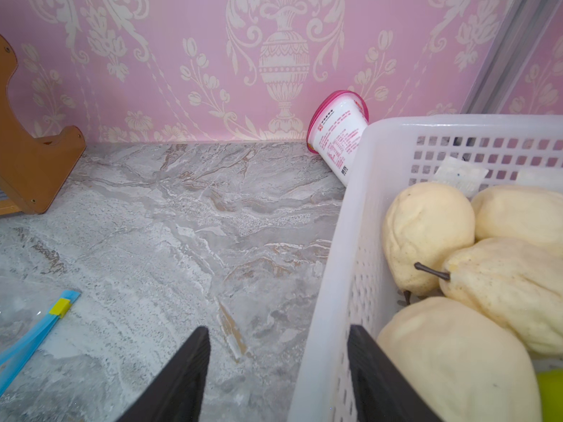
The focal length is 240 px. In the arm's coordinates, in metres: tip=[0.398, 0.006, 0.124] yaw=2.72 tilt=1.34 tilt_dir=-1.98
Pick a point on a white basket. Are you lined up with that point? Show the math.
White basket: pixel (403, 148)
Where the gripper would land if lowered straight down: (284, 414)
Gap right in the picture ≈ 0.115 m
Gap up in the picture ≈ 0.162 m
Picture right, in the arm's axes = (cos(yaw), sin(yaw)) = (cos(2.72), sin(2.72)) = (-0.912, 0.409)
Picture up, in the arm's axes = (-sin(yaw), cos(yaw)) = (-0.409, -0.912)
Move = gap right · picture right + gap up · picture up = 0.115 · (-0.912, 0.409) + 0.162 · (-0.409, -0.912) = (-0.171, -0.101) m
Target = tip + move = (0.398, 0.006) + (-0.171, -0.101) = (0.227, -0.095) m
Length of the move = √((-0.171)² + (-0.101)²) = 0.199 m
Lined up (within 0.02 m)? 0.199 ≥ 0.02, so no
